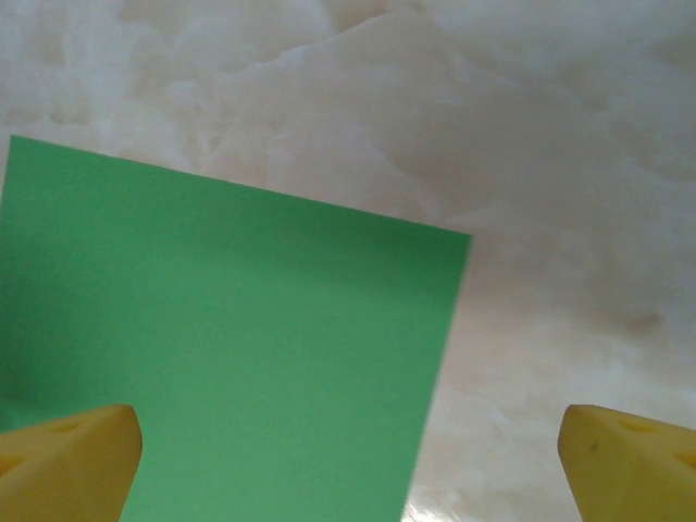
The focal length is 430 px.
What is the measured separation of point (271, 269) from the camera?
0.160 m

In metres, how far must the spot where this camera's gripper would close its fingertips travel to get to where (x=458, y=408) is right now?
0.068

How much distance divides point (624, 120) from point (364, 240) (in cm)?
9.2

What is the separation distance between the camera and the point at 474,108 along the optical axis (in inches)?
5.68

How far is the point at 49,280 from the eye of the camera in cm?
18.0

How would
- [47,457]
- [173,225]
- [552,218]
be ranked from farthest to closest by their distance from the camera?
[173,225] > [552,218] > [47,457]

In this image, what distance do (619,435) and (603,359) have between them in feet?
0.237

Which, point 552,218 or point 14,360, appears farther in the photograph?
point 14,360

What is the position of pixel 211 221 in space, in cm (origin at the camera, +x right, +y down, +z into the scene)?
(-5.2, -1.7, 16.4)

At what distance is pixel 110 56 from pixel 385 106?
115mm

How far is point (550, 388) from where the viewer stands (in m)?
0.142

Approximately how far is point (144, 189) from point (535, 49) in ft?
0.499

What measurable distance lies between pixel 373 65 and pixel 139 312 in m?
0.131

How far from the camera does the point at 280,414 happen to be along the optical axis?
0.161 metres

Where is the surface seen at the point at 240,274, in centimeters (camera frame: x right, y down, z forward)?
(-4.1, 0.3, 16.2)

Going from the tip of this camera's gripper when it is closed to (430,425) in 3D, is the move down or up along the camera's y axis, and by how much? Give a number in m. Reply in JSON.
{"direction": "down", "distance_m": 0.021}

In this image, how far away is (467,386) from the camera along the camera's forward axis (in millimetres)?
147

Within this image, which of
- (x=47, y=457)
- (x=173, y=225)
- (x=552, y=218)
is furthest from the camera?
(x=173, y=225)

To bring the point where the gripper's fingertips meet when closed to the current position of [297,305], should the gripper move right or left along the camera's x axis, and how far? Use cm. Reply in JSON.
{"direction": "left", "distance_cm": 1.9}

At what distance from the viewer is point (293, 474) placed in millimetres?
161

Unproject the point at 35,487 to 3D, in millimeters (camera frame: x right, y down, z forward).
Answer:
(-47, 34, 64)

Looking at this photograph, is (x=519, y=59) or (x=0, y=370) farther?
(x=0, y=370)

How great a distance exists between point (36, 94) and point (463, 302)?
0.194 metres

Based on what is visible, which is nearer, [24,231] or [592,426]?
[592,426]

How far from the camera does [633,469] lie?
7.2cm

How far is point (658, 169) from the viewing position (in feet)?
0.439

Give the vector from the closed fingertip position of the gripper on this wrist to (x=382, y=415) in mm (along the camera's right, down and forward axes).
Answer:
(12, 19, 60)
